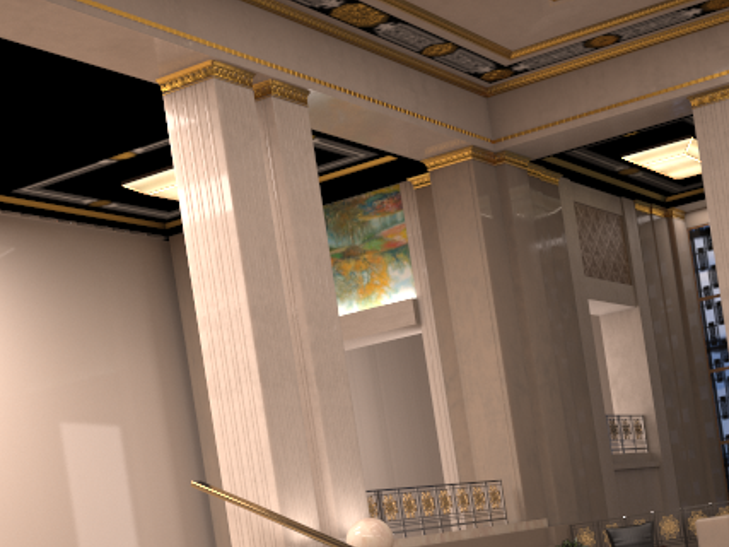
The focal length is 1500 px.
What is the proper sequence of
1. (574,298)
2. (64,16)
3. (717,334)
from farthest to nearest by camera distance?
(717,334) → (574,298) → (64,16)

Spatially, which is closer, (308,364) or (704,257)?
(308,364)

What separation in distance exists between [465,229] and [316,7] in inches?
178

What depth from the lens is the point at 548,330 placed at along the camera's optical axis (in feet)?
72.6

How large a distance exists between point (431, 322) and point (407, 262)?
99cm

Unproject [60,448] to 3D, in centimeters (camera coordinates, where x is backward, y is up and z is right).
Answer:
(-2142, -246, -428)

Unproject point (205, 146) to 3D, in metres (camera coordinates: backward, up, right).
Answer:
(-16.69, 1.31, -1.67)

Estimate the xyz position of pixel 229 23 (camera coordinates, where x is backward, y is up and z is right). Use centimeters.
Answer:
(-1699, 261, -142)

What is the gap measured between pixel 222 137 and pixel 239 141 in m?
0.31

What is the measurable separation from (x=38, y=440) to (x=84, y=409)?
3.57ft

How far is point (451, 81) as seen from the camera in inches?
836

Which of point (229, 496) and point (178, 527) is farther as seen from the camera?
point (178, 527)

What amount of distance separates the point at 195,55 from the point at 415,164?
6.19 metres

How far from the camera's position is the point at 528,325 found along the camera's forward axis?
21.6 meters

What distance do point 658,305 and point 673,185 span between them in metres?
2.06

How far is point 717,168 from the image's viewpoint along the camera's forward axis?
20309 mm

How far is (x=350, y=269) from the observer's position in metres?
23.4

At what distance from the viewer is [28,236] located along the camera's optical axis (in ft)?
72.1

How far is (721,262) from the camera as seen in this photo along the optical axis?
20150 mm

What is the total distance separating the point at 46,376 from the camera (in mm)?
21574

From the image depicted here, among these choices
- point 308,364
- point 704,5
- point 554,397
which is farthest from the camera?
point 554,397

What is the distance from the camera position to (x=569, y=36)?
20.5 metres
